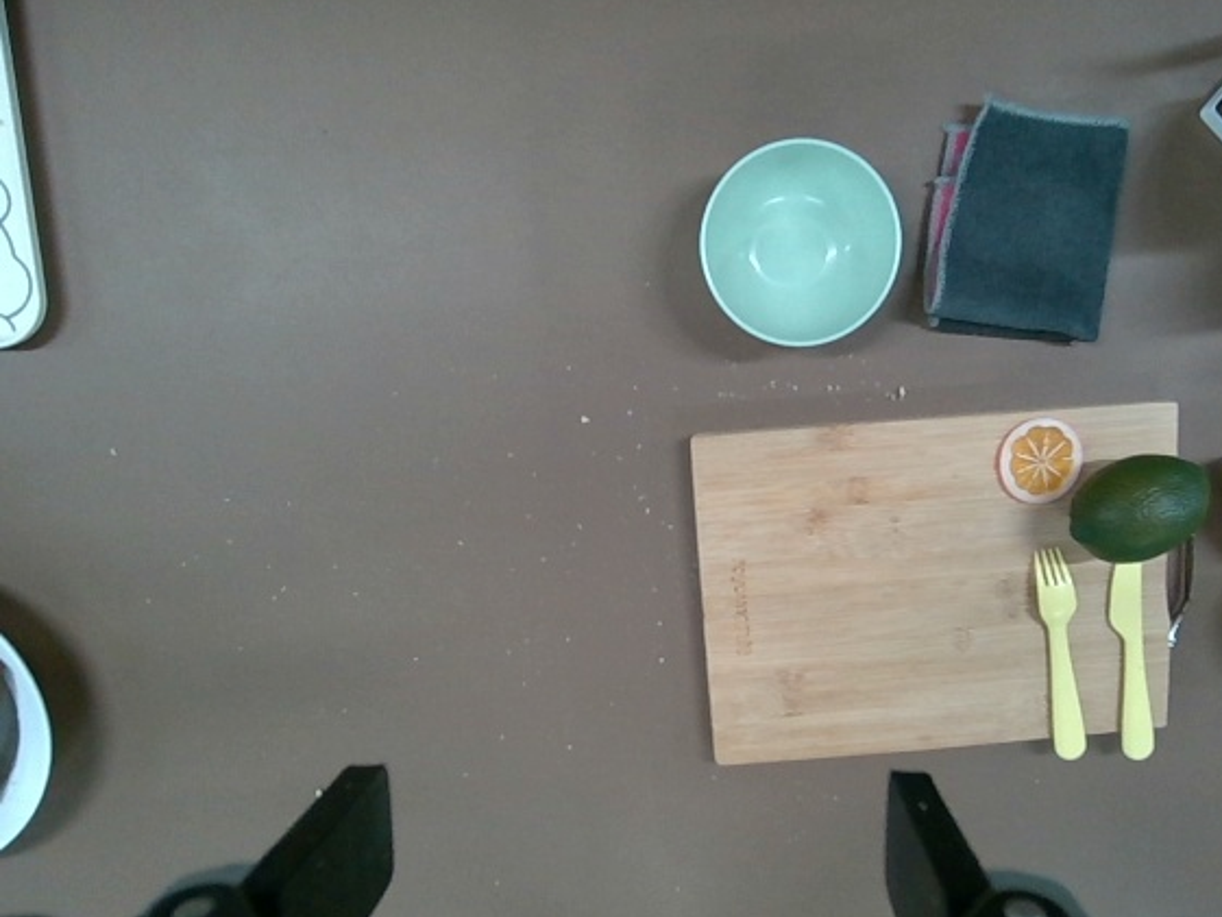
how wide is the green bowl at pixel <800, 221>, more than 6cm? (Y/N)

Y

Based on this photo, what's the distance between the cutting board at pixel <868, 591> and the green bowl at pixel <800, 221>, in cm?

25cm

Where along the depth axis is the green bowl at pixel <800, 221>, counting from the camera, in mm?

534mm

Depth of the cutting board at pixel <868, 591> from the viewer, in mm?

579mm

